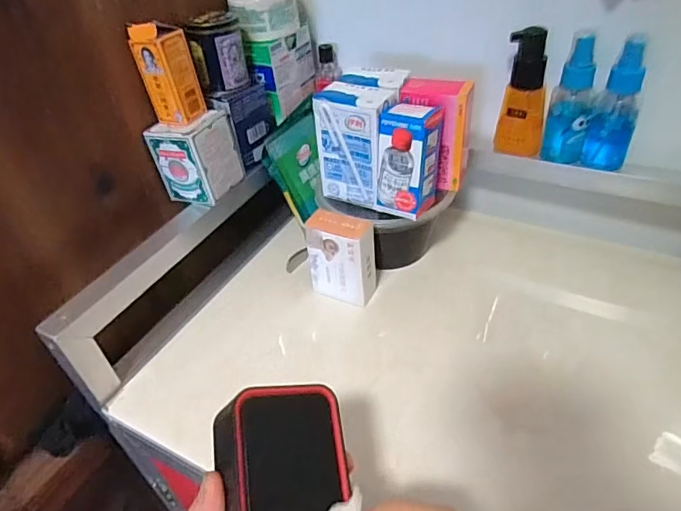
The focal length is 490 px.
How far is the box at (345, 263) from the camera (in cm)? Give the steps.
Edge pixels: (341, 213), (341, 301)
Physical span ~ 8.5 cm
Span in the image = 301 - 213 = 88 px
Distance from the camera = focal length * physical span / span in the image = 490 * 8.5 / 88 = 47.3 cm
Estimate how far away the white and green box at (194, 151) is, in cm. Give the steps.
Edge pixels: (186, 126), (214, 205)
Physical span ~ 8.3 cm
Span in the image = sqrt((214 - 186)**2 + (205 - 126)**2) = 84 px
Distance from the camera = focal length * physical span / span in the image = 490 * 8.3 / 84 = 48.4 cm
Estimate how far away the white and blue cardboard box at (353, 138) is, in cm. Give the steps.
Edge pixels: (353, 84), (353, 204)
Physical span ~ 11.4 cm
Span in the image = 204 - 84 = 120 px
Distance from the camera = focal length * physical span / span in the image = 490 * 11.4 / 120 = 46.5 cm
